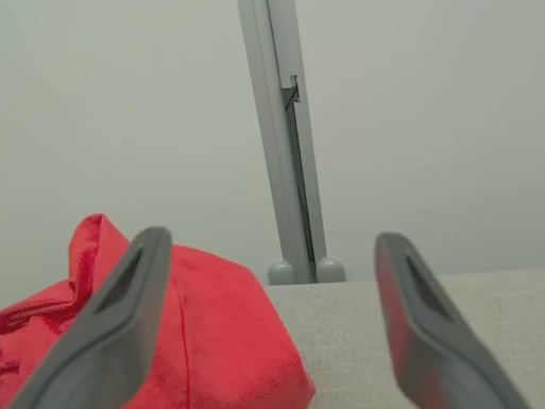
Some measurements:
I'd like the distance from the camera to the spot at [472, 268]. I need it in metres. 0.687
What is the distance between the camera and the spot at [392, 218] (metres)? 0.683
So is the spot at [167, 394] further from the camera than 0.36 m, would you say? No.
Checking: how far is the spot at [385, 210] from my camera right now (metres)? 0.681
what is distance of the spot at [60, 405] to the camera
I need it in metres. 0.066
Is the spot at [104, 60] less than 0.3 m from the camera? No.
